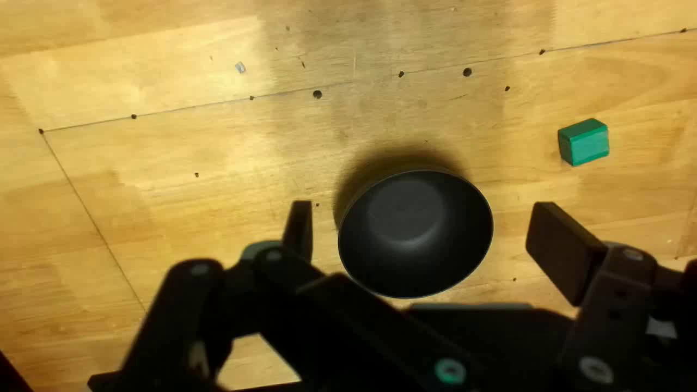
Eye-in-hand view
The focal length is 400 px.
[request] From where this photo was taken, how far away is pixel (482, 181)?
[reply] 46.7 cm
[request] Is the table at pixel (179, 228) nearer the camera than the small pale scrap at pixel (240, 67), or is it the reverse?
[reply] the small pale scrap
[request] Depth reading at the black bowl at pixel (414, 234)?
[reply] 49.9 cm
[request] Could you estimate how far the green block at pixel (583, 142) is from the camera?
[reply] 42.6 cm
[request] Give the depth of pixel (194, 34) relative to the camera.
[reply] 39.1 cm
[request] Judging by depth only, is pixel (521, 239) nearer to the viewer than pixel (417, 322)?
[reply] no
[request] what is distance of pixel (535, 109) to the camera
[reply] 43.2 cm
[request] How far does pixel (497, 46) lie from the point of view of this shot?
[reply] 40.3 cm
